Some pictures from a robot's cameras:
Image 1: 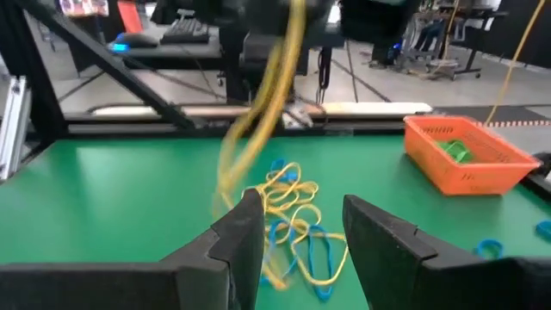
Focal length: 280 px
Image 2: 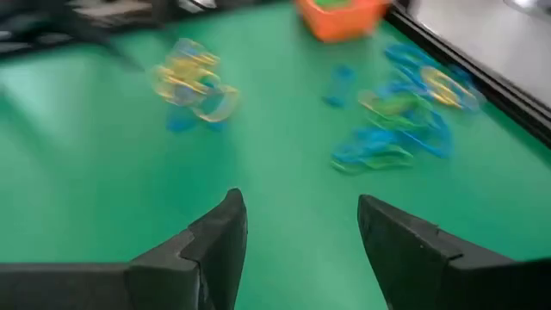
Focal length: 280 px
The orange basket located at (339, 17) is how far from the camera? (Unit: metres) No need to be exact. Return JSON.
{"value_m": 0.4}
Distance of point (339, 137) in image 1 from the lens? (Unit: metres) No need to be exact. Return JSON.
{"value_m": 0.5}
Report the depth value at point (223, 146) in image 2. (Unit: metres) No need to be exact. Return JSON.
{"value_m": 0.3}
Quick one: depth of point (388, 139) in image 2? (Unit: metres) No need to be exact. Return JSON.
{"value_m": 0.3}
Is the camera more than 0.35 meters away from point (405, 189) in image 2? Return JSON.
{"value": false}
